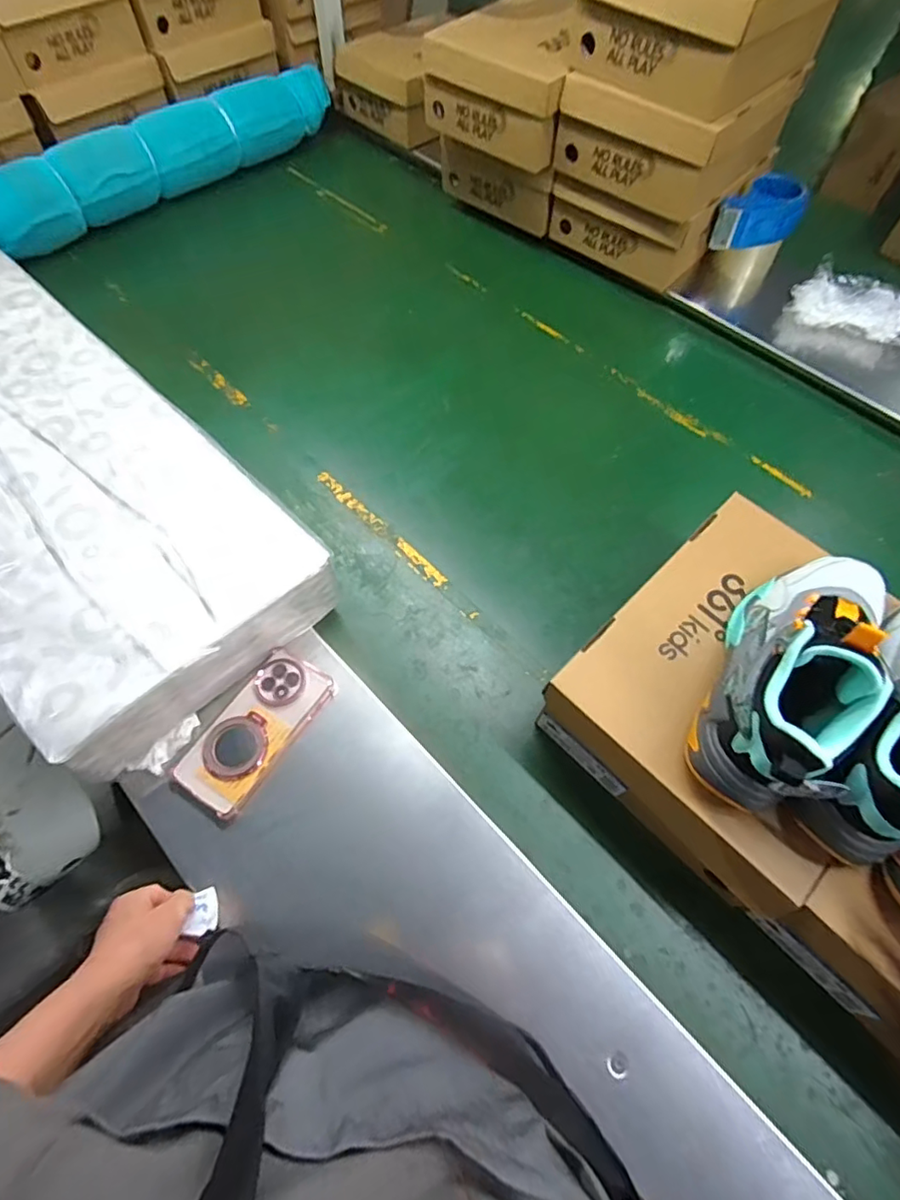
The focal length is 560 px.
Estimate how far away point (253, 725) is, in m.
0.543
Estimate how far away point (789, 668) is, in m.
0.396
